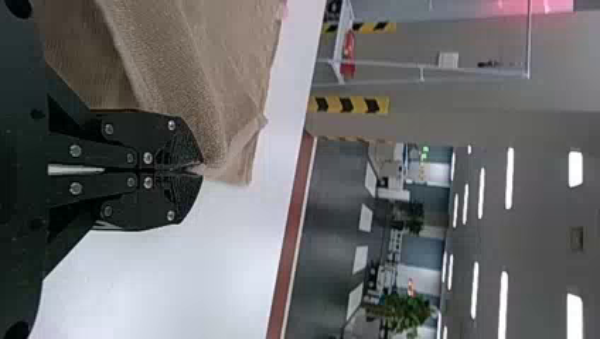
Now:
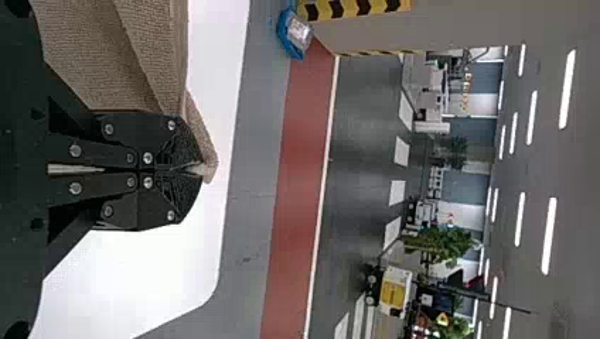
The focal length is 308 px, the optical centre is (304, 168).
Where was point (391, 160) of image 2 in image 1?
[356, 227]
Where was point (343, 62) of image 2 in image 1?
[320, 142]
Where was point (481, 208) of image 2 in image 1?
[438, 273]
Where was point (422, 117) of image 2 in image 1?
[384, 185]
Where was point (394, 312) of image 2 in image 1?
out of view
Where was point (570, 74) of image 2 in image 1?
[512, 160]
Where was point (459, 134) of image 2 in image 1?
[416, 200]
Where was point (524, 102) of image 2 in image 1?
[473, 176]
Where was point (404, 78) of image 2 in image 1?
[369, 150]
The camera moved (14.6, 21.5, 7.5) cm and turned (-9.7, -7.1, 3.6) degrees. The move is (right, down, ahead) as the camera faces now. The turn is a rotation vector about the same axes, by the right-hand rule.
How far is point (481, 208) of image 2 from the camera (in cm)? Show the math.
Match in image 1: (438, 273)
Lens distortion: small
Corrected for the turn = (438, 273) rotated by (9.7, 7.1, -3.6) degrees = (485, 212)
Disparity in x = 485 − 481 = 4 px, too small to triangulate
Depth by eye ≈ 1348.7 cm
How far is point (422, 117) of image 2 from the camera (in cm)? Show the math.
Match in image 1: (384, 185)
Lens distortion: small
Corrected for the turn = (384, 185) rotated by (9.7, 7.1, -3.6) degrees = (426, 126)
Disparity in y = 126 − 117 = 9 px, too small to triangulate
Depth by eye ≈ 862.9 cm
